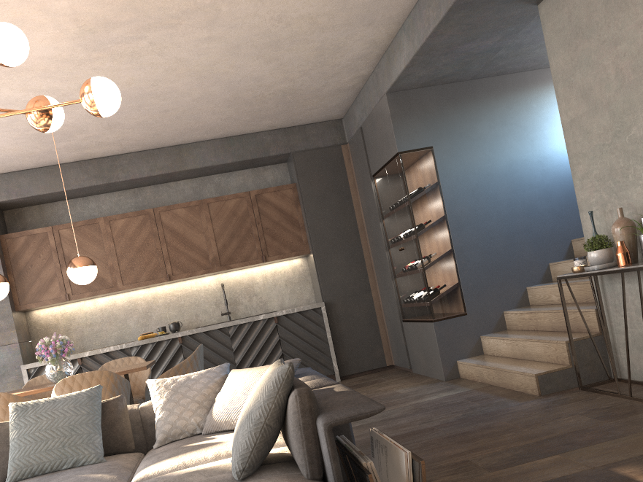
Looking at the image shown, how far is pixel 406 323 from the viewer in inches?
269

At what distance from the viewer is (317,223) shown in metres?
7.67

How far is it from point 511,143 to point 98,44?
3804 mm

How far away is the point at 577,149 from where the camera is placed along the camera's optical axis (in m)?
4.63

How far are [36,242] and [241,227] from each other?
2.29 meters

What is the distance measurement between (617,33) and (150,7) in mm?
2912

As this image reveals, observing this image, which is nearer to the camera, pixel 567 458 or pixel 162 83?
pixel 567 458

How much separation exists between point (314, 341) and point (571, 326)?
3.22 meters

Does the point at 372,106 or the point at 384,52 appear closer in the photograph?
the point at 384,52

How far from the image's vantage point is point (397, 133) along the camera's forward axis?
20.2 feet

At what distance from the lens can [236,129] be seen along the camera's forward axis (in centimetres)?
742

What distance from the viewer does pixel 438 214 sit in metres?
6.14

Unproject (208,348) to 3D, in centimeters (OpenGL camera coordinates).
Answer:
(-128, -121, -721)

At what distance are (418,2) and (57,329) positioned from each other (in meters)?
5.36

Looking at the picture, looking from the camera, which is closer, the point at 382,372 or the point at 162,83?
the point at 162,83

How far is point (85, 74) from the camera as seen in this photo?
511 centimetres

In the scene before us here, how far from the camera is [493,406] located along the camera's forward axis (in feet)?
14.7

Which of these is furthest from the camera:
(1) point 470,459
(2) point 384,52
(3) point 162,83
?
(2) point 384,52

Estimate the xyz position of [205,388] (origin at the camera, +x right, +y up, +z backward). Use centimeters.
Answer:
(-69, -87, -375)

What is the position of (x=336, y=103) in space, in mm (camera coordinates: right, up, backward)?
(169, 1493, -7264)

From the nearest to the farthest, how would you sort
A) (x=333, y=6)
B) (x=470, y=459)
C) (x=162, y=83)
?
(x=470, y=459)
(x=333, y=6)
(x=162, y=83)

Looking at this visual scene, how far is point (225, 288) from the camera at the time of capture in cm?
790

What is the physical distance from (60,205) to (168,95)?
2630 millimetres
